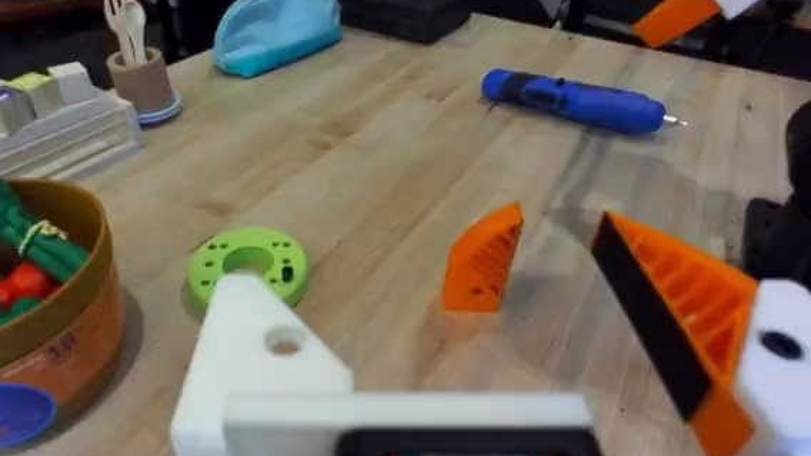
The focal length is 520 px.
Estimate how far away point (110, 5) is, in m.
0.57
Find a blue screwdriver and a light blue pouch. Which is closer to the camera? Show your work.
Blue screwdriver: pixel (608, 107), depth: about 58.2 cm
Light blue pouch: pixel (279, 26), depth: about 71.4 cm
Depths: 58.2 < 71.4
Closer: blue screwdriver
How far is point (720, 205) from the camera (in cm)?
49.4
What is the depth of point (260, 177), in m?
0.51
